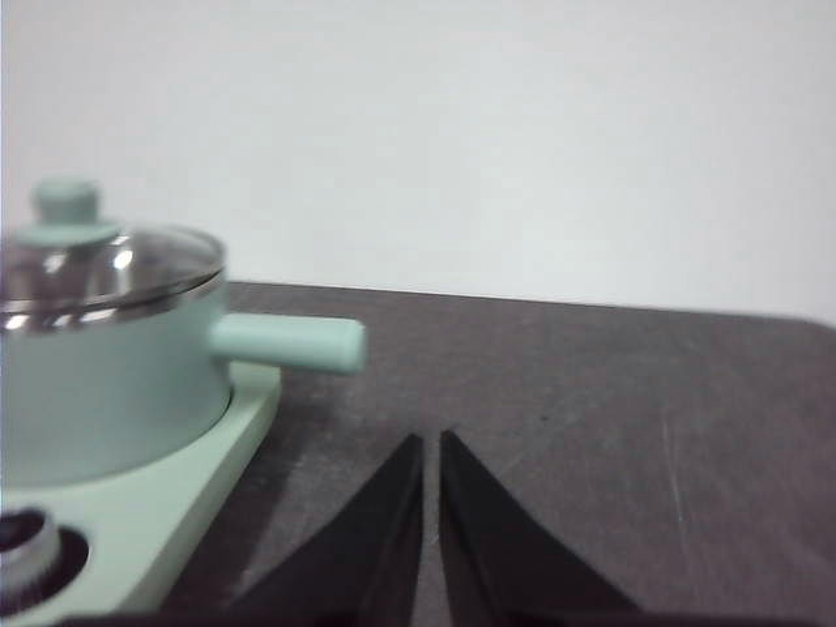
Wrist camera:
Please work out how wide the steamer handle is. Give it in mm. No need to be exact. 28
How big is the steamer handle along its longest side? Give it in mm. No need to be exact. 84
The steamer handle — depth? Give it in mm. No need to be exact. 317
